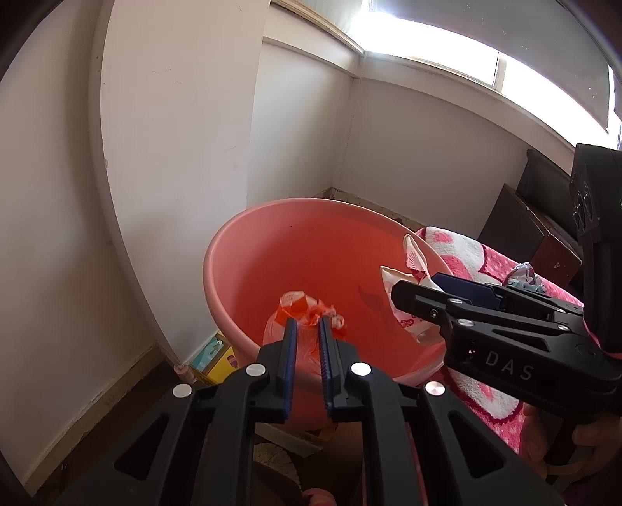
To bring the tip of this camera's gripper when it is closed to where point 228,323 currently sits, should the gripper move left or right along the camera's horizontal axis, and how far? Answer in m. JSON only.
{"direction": "left", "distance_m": 0.047}

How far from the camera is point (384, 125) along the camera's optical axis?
1.112 metres

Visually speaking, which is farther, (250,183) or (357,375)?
(250,183)

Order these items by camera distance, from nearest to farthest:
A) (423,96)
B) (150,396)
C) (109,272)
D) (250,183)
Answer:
1. (109,272)
2. (150,396)
3. (250,183)
4. (423,96)

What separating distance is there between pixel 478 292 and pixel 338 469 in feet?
1.735

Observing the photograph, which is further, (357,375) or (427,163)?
(427,163)

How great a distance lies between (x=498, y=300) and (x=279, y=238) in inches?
8.95

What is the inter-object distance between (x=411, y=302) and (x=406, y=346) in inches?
4.86

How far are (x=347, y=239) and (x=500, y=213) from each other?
1074 millimetres

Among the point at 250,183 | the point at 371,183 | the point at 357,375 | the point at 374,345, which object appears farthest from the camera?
the point at 371,183

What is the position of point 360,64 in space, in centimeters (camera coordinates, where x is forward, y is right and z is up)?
(93.1, 27.0, 106.2)

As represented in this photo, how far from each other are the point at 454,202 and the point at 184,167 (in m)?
1.324

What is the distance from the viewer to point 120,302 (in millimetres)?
384

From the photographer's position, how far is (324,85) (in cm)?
86.0

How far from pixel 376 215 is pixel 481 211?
1.226 meters

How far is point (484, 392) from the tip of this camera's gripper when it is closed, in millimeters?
161

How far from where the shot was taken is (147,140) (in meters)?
0.226

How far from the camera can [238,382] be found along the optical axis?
0.070m

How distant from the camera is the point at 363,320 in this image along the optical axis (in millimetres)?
320

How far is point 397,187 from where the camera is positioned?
4.205ft

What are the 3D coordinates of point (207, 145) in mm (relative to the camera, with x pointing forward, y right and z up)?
(322, -162, 188)

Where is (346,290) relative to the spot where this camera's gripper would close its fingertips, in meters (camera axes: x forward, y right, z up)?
(0.197, 0.051, -0.001)

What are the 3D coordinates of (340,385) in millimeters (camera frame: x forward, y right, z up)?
(73, 10, -41)

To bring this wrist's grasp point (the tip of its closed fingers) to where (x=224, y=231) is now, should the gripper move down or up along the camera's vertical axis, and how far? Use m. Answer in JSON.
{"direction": "up", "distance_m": 0.063}

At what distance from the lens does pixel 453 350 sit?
0.262 ft

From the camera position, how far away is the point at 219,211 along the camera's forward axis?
41.9 cm

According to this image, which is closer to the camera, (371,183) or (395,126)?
(395,126)
